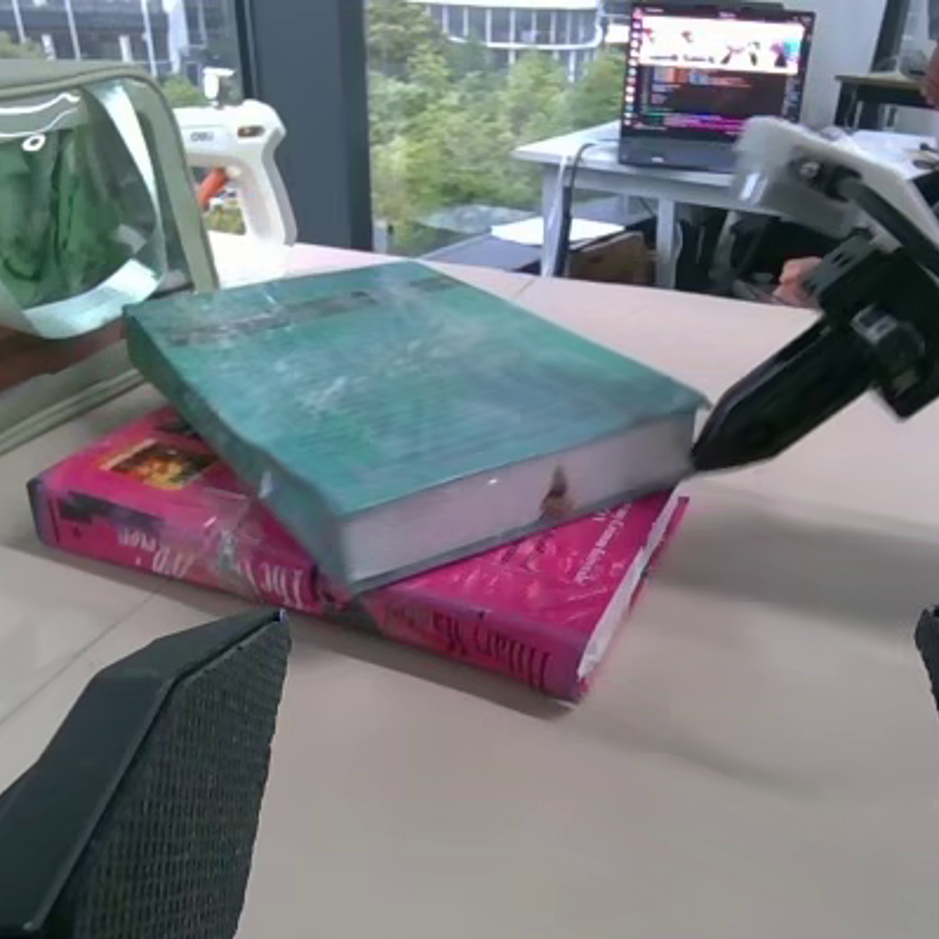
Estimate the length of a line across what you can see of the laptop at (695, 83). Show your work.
Physical size ~ 24.9 cm
Endpoints: (627, 78), (801, 93)
Size in the image = sqrt((801 - 627)**2 + (93 - 78)**2) = 175 px
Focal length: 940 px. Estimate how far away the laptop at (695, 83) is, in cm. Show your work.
Depth = focal length * physical size / size in the image = 940 * 24.9 / 175 = 133.7 cm
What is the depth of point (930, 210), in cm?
31.0
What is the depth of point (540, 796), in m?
0.258
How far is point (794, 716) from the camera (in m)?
0.290
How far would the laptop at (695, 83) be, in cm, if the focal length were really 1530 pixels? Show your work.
Depth = focal length * physical size / size in the image = 1530 * 24.9 / 175 = 217.7 cm
